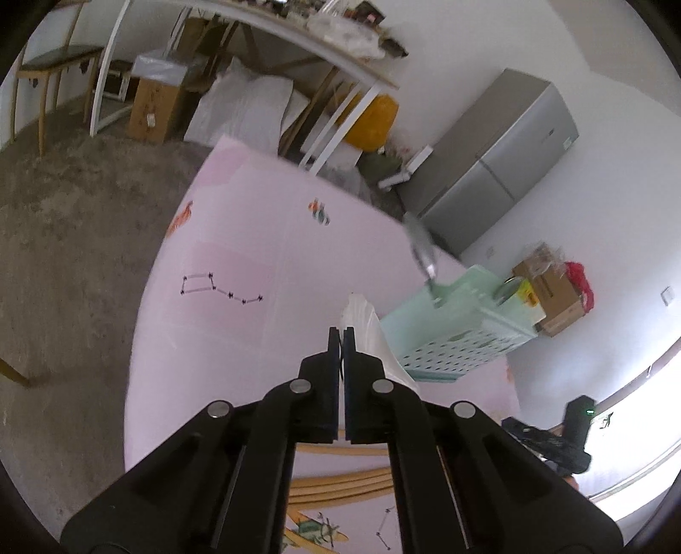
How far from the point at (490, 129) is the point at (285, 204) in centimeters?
roughly 185.9 cm

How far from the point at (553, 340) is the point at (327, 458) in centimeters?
roughly 176.2 cm

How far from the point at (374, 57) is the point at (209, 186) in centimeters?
roughly 80.0 cm

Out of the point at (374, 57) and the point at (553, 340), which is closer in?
the point at (374, 57)

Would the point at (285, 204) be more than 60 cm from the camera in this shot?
no

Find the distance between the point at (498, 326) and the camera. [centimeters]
roughly 20.8 cm

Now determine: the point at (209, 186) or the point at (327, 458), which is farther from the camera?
the point at (209, 186)

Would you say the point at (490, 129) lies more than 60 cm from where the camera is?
yes

